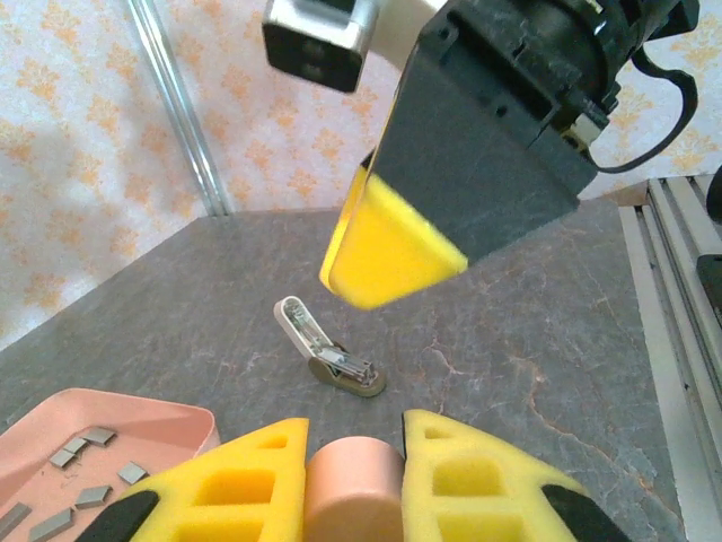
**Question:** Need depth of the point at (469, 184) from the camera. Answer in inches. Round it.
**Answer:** 4 inches

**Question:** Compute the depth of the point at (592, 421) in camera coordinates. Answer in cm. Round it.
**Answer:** 29 centimeters

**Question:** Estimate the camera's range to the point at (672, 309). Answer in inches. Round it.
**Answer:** 15 inches

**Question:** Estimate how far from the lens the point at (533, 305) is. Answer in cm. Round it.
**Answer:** 41 centimeters

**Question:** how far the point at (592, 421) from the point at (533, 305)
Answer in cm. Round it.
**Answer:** 14 centimeters

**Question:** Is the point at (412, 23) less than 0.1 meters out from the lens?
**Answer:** Nope

